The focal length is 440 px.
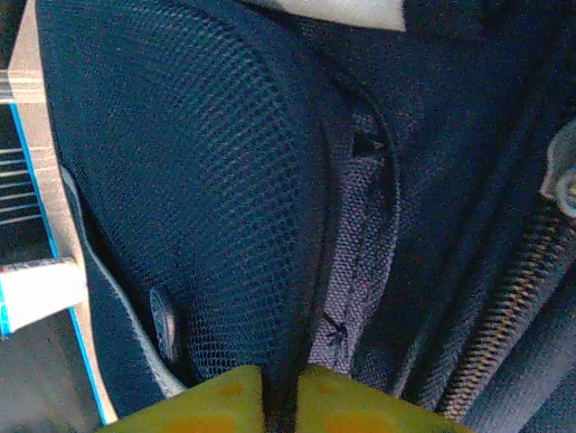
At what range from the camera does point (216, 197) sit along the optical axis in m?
0.10

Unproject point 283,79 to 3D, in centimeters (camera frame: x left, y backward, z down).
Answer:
(0.1, -8.7, -2.7)

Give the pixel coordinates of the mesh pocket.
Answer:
(194, 176)

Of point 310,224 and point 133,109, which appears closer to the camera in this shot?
point 310,224

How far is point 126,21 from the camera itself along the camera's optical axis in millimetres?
123

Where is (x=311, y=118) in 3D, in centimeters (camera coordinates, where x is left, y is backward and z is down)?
(-0.4, -8.5, -1.9)

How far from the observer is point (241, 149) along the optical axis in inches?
3.69

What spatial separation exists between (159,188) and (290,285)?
5.6 cm

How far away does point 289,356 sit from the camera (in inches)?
3.49

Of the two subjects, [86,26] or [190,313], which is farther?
[86,26]

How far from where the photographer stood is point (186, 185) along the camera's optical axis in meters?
0.11

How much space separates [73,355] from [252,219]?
0.70m

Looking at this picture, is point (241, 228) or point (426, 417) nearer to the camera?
point (426, 417)

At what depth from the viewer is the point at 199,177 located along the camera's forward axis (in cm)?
10.7

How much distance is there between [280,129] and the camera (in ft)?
0.28

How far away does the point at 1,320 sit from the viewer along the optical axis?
492mm

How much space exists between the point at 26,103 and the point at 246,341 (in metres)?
0.63
